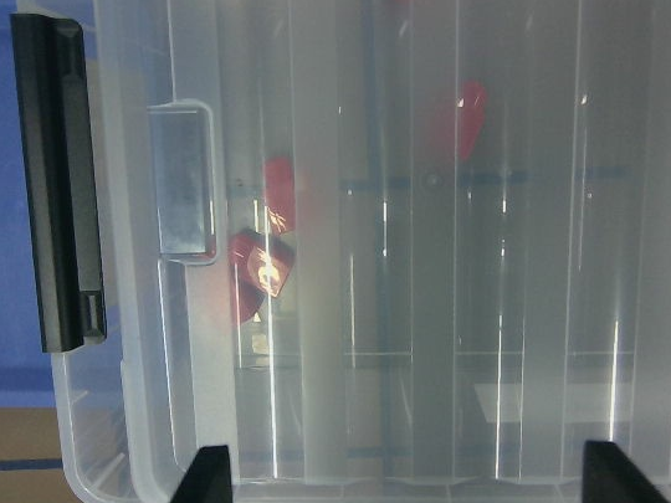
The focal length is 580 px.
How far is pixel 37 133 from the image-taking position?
0.301 m

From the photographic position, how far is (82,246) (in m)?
0.320

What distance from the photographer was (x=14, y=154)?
481 millimetres

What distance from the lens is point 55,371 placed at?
327mm

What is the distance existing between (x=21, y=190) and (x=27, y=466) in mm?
249

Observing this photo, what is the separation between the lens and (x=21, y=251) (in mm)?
493

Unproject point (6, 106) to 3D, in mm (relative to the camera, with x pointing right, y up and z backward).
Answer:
(-265, 117, -474)

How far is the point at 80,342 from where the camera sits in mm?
325

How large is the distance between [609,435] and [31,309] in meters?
0.453

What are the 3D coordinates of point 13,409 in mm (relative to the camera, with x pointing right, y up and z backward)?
(-284, -139, -520)

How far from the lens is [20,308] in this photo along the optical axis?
501mm

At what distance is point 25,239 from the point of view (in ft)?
1.611

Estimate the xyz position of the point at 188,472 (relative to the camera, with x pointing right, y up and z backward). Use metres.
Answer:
(-0.033, -0.050, -0.132)

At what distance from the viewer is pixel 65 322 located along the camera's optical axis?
319 millimetres
